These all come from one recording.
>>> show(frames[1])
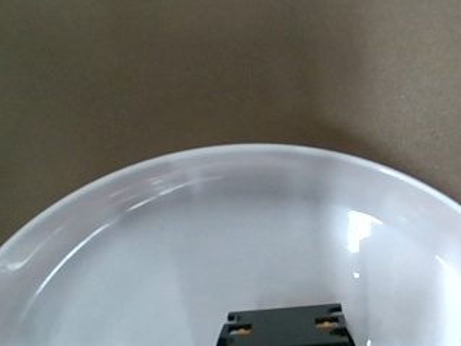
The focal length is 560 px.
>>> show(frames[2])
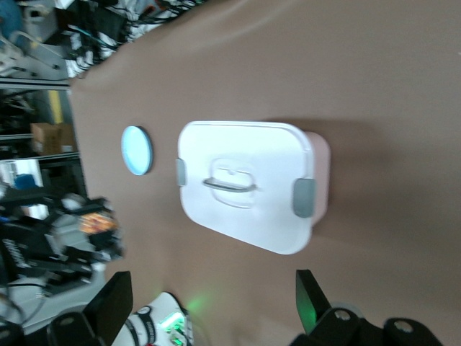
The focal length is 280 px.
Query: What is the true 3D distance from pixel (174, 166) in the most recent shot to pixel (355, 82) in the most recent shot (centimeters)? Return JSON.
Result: {"result_cm": 61.1}
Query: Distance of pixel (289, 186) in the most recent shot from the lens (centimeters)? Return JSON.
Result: {"result_cm": 46.9}
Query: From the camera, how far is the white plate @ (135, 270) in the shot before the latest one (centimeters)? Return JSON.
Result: {"result_cm": 16.2}
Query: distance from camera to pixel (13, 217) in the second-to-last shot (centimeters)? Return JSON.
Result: {"result_cm": 17.0}
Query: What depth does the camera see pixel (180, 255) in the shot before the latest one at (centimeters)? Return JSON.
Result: {"result_cm": 16.1}
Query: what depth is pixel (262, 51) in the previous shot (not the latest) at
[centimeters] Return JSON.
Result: {"result_cm": 15.7}
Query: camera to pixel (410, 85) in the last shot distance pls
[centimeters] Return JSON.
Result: {"result_cm": 46.2}
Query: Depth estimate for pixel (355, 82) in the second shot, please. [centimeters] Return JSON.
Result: {"result_cm": 51.5}
